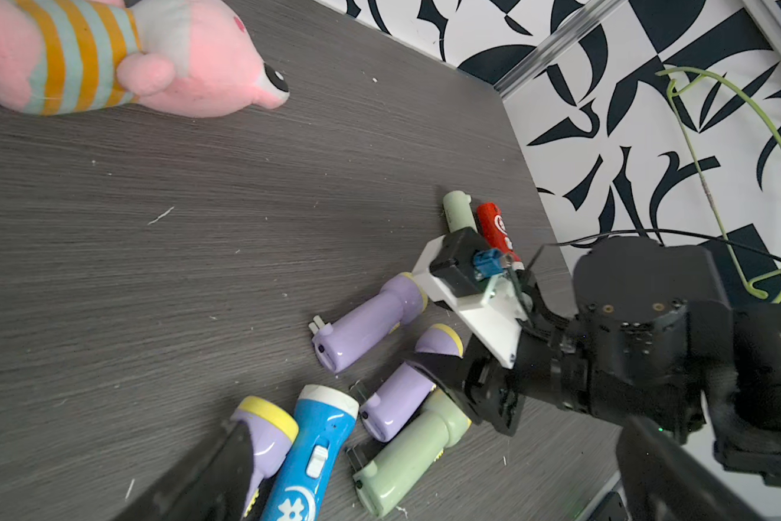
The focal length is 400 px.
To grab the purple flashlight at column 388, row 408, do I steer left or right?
left

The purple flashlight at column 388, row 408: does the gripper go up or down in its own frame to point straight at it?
down

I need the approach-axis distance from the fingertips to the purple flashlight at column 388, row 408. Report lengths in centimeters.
17.8 centimeters

